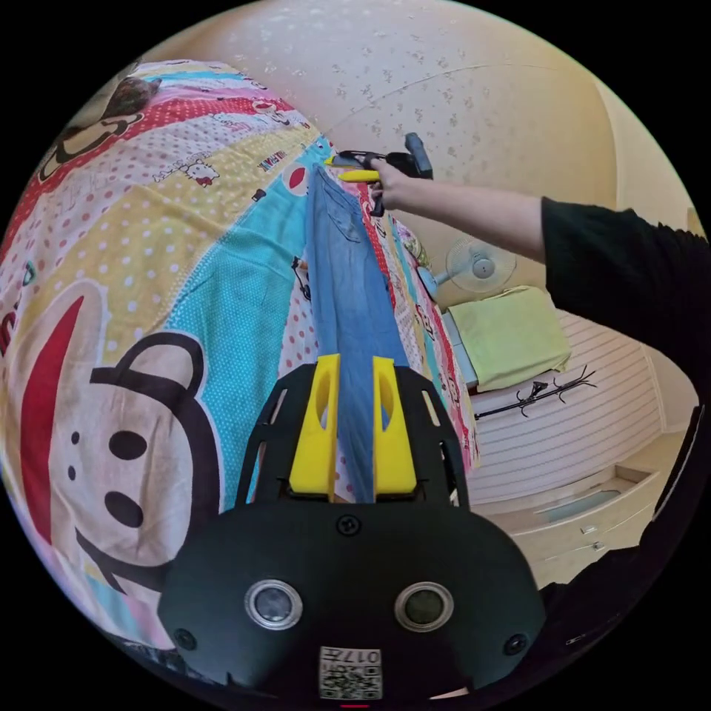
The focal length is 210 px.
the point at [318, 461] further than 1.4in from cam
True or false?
true
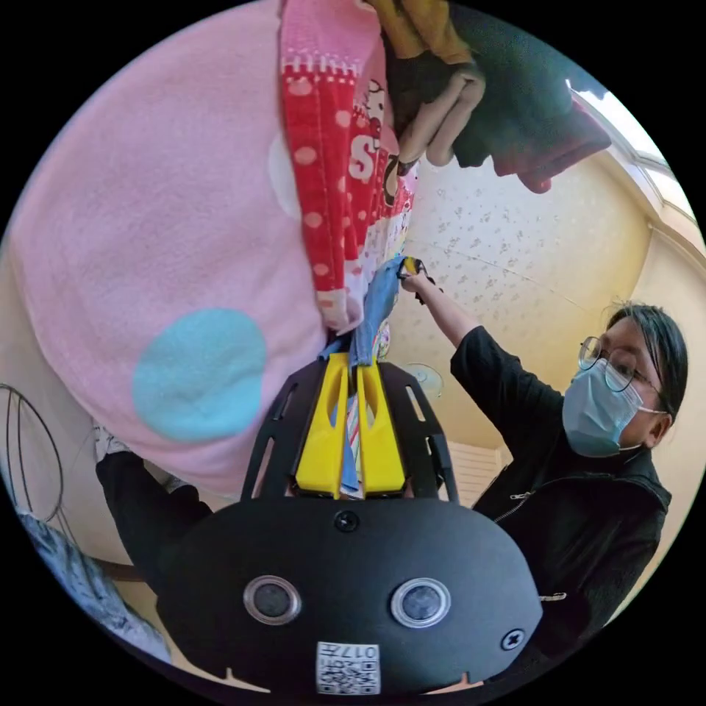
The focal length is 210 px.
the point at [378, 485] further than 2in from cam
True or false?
true
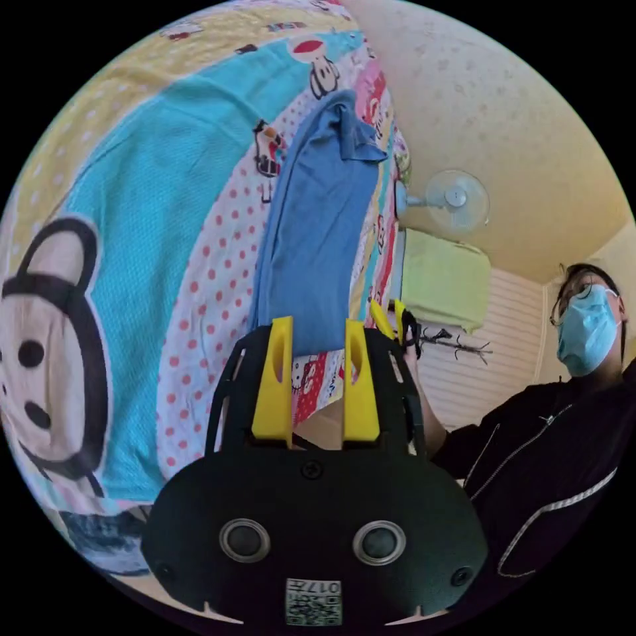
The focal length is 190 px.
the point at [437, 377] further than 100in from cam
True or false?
false
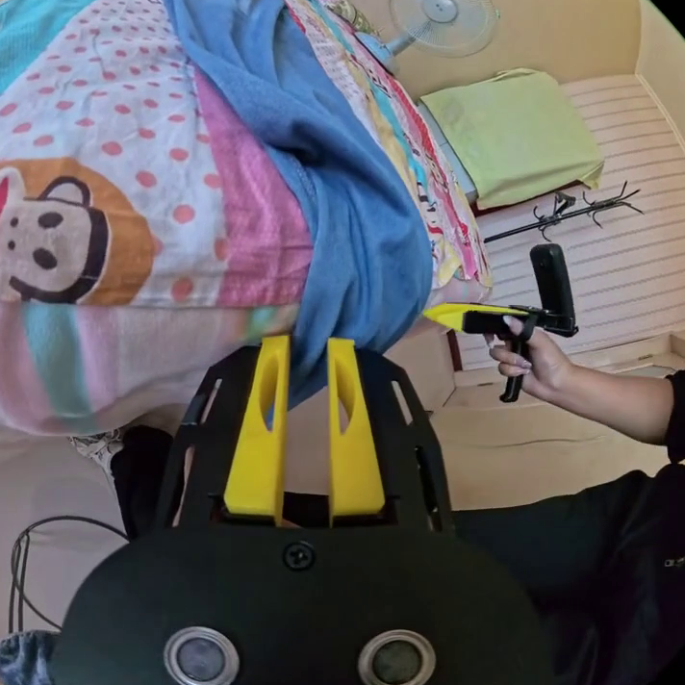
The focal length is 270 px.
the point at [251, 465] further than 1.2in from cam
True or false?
true
